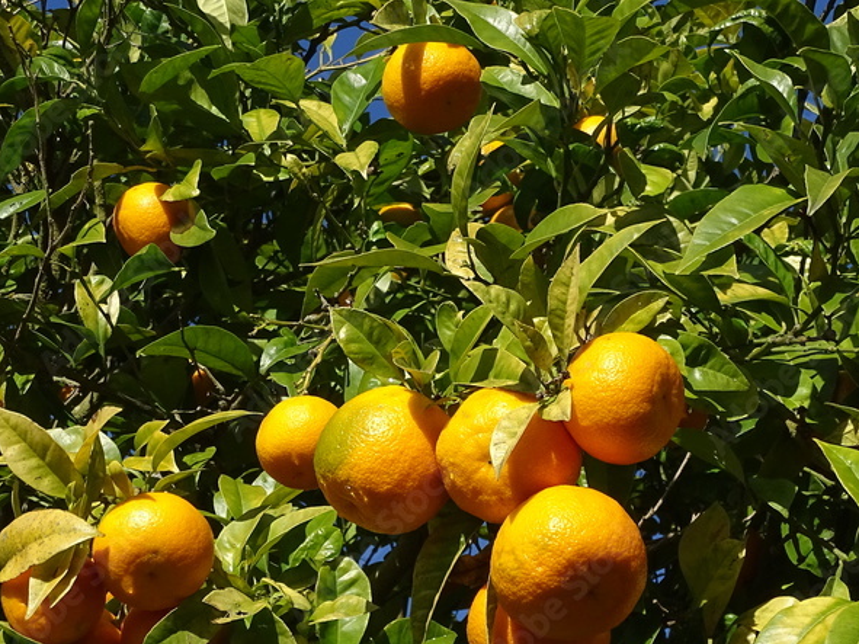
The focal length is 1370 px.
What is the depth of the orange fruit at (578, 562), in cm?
154.1
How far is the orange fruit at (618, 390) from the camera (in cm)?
155.6
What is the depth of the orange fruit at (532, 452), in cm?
160.1
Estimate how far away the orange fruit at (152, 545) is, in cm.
173.5
